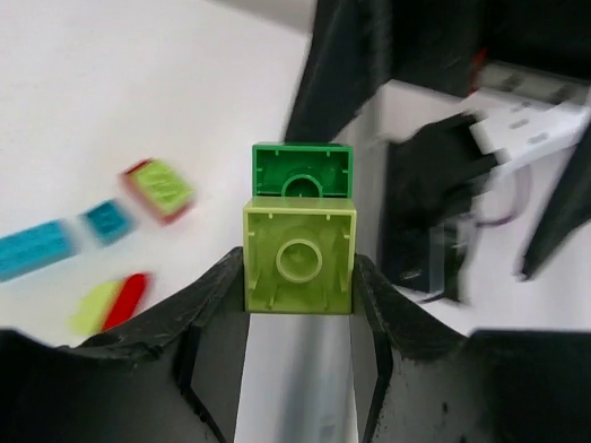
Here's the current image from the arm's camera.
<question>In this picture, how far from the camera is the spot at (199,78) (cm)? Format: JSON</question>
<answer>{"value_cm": 54.3}</answer>
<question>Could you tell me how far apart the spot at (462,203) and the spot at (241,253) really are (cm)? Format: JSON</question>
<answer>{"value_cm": 32.5}</answer>
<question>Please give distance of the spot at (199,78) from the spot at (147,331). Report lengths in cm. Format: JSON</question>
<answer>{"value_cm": 50.9}</answer>
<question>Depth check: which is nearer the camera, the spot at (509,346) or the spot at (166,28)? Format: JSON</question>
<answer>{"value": "spot at (509,346)"}</answer>
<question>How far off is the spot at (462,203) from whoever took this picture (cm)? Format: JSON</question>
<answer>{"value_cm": 41.3}</answer>
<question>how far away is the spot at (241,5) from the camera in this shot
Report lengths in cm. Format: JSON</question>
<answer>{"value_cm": 64.1}</answer>
